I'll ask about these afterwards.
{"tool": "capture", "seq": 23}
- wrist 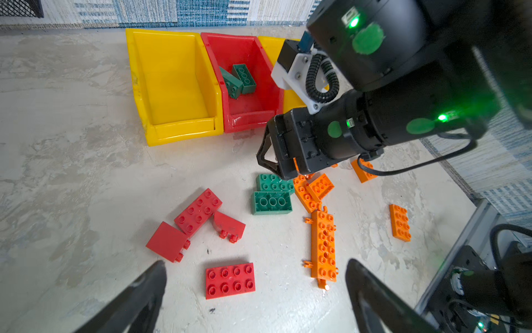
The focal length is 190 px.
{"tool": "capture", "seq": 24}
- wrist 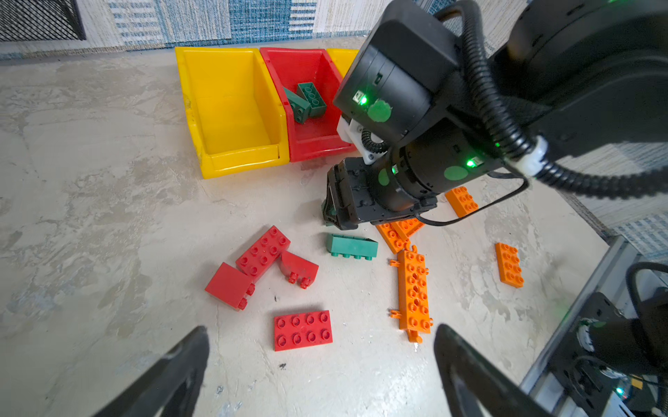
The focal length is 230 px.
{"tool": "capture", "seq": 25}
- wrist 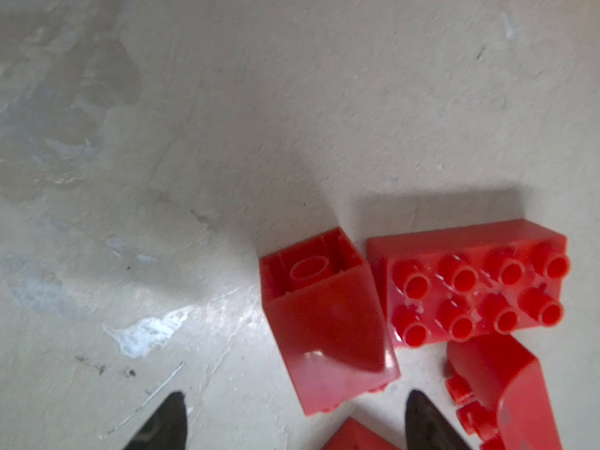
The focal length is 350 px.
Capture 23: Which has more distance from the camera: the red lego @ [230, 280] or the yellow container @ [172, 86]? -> yellow container
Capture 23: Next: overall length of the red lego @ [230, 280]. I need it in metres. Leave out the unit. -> 0.063
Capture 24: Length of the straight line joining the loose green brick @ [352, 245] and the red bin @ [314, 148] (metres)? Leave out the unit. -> 0.149
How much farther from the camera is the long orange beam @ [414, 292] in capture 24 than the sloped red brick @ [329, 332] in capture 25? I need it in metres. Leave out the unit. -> 0.206
